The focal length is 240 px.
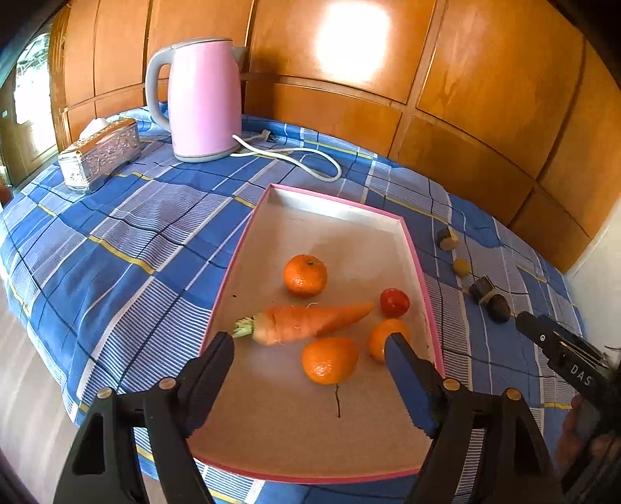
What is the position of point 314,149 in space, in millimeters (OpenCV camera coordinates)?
(13, -254, 459)

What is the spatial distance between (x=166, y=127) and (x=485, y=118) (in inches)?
26.19

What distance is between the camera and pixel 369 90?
383 mm

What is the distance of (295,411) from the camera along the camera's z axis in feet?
0.502

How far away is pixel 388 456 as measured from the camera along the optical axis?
0.136m

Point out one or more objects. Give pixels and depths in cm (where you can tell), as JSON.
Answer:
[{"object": "silver tissue box", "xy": [99, 153]}, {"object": "pink kettle", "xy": [202, 101], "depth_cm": 29.8}, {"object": "white cord", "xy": [303, 155]}, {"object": "small red tomato", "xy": [394, 301], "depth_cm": 21.6}, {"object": "pink-rimmed tray", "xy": [417, 256]}, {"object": "carrot", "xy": [307, 322], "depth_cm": 17.7}]

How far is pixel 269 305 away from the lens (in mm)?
209

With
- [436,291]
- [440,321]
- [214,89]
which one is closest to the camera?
[440,321]

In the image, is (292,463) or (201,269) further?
(201,269)

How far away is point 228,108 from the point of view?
0.335m

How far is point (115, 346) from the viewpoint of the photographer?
14.7 cm

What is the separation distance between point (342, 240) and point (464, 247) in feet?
0.789

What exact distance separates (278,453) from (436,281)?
0.880 ft

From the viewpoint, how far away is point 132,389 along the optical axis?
0.136 meters

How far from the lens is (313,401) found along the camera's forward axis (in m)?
0.161

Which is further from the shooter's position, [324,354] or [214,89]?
[214,89]

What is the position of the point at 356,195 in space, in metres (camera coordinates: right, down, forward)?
(0.078, -0.120, 0.369)

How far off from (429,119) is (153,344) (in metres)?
0.596
